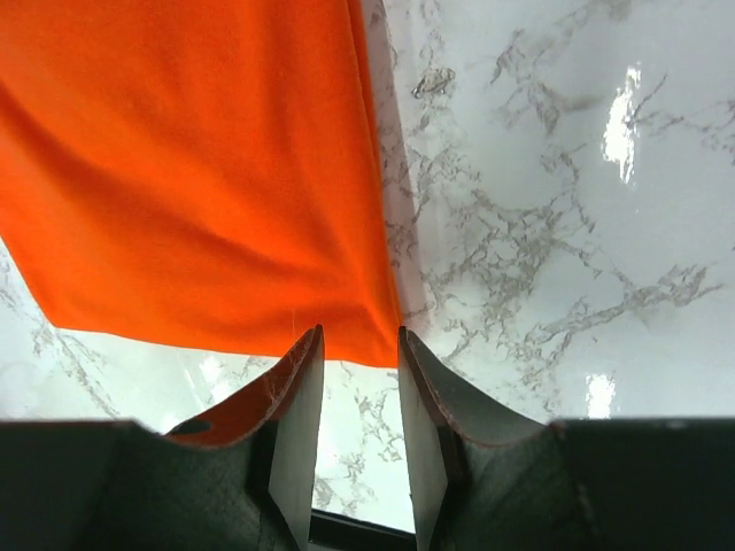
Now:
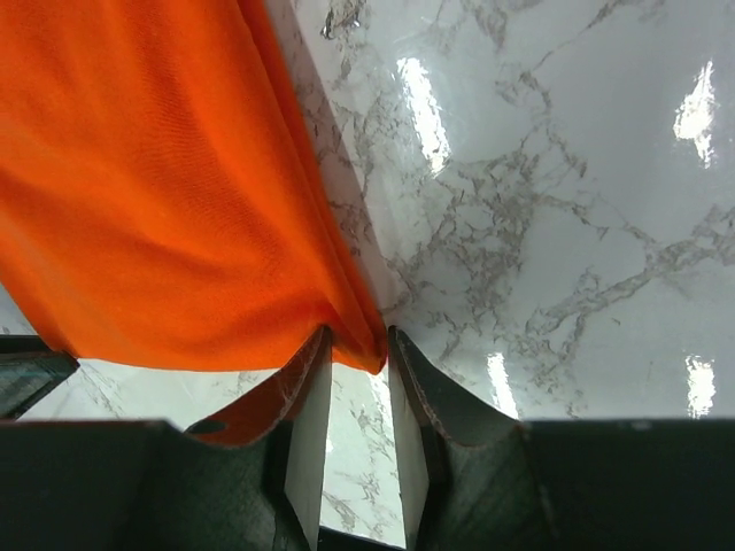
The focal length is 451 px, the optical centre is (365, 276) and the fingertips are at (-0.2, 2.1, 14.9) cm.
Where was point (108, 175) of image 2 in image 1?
[196, 175]
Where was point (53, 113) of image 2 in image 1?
[156, 115]
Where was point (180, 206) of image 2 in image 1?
[258, 210]
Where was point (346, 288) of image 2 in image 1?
[383, 293]
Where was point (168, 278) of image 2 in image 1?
[221, 267]
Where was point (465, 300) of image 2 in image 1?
[481, 312]
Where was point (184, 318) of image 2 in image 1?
[223, 303]
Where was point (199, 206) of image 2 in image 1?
[274, 212]
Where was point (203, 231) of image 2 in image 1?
[271, 233]
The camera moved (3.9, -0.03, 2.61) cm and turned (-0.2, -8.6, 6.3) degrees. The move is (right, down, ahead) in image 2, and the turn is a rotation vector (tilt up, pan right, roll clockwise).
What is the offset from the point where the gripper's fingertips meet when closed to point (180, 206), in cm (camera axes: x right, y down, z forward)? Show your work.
Match in image 1: (258, 210)
Lens distortion: small
With the camera's turn undone = (258, 210) rotated by (0.2, 8.6, -6.3) degrees = (321, 218)
Parallax in x = 321 - 180 = 141 px
Pixels from centre = 321 - 365 = -44 px
Depth = (focal length * move right - pixels from centre * move ahead) / parallax = (451 * 3.9 - (-44) * 2.61) / 141 = (1758.9 - (-114.84)) / 141 = 1873.74 / 141 = 13.3 cm
Right of the camera = (x - centre x) * depth / focal length = (180 - 365) * 13.3 / 451 = -5.5 cm
Down from the camera = (y - centre y) * depth / focal length = (206 - 276) * 13.3 / 451 = -2.1 cm
Offset = (right, down, depth) - fingertips = (-5.5, -2.1, 13.3) - (-0.2, 2.1, 14.9) = (-5.3, -4.2, -1.6) cm
Between the fingers? no
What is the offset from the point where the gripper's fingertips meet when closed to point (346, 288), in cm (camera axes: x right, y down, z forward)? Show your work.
Match in image 1: (383, 293)
Lens distortion: small
With the camera's turn undone = (383, 293) rotated by (0.2, 8.6, -6.3) degrees = (453, 286)
Parallax in x = 453 - 346 = 107 px
Pixels from centre = 453 - 365 = 88 px
Depth = (focal length * move right - pixels from centre * move ahead) / parallax = (451 * 3.9 - 88 * 2.61) / 107 = (1758.9 - 229.68) / 107 = 1529.22 / 107 = 14.3 cm
Right of the camera = (x - centre x) * depth / focal length = (346 - 365) * 14.3 / 451 = -0.6 cm
Down from the camera = (y - centre y) * depth / focal length = (288 - 276) * 14.3 / 451 = 0.4 cm
Offset = (right, down, depth) - fingertips = (-0.6, 0.4, 14.3) - (-0.2, 2.1, 14.9) = (-0.4, -1.7, -0.6) cm
Between the fingers? maybe
